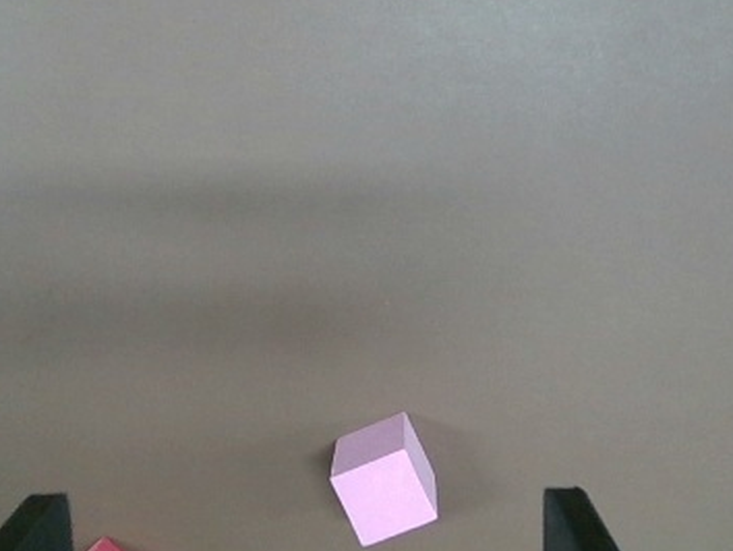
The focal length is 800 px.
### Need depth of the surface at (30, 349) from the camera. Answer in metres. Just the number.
0.642

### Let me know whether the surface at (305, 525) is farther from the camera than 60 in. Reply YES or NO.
NO

